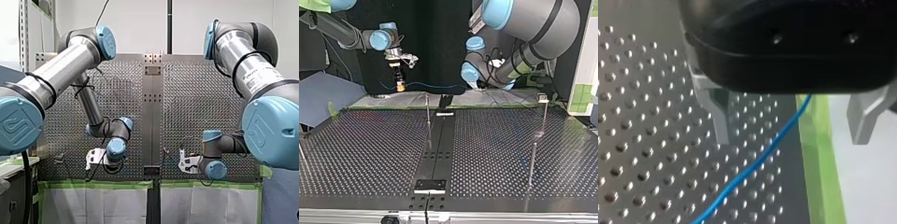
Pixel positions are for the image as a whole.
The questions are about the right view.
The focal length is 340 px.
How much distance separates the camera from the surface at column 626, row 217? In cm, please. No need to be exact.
25 cm

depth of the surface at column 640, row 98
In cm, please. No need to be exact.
30 cm

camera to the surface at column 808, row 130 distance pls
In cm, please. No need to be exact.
40 cm

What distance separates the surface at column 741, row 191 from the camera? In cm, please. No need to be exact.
31 cm

